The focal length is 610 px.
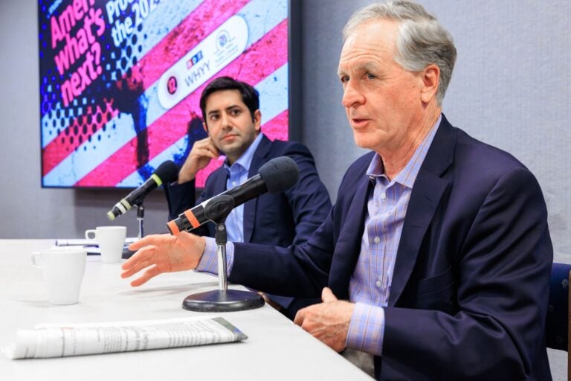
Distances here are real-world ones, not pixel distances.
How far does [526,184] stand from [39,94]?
3818 mm

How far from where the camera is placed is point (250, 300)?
1.26 meters

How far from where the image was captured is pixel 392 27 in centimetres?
135

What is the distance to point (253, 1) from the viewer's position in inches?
124

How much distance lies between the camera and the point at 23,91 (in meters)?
4.34

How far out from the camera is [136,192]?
2057 millimetres

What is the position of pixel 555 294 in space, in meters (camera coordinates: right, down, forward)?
(0.54, 0.21, 1.22)

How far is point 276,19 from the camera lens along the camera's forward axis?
10.2 ft

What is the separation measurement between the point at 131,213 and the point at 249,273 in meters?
2.51

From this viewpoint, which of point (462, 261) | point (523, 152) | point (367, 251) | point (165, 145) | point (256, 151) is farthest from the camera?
point (165, 145)

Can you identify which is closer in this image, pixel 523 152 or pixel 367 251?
pixel 367 251

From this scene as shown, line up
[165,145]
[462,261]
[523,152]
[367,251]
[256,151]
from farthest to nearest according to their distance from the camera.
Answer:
1. [165,145]
2. [256,151]
3. [523,152]
4. [367,251]
5. [462,261]

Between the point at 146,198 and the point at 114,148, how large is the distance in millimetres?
367

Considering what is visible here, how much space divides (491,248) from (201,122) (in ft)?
7.97

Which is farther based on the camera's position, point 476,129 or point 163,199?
point 163,199

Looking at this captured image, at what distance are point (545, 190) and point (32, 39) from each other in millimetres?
3705

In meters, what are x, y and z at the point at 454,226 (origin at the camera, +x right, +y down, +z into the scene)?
(0.33, 0.07, 1.17)

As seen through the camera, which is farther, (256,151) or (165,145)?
(165,145)

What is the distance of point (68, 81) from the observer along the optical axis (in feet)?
12.9

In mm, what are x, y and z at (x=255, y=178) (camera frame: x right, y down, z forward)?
(-65, -27, 1321)

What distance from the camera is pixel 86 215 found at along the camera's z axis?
4074 millimetres

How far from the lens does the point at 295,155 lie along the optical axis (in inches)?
93.8

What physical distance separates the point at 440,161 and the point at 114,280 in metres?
0.86
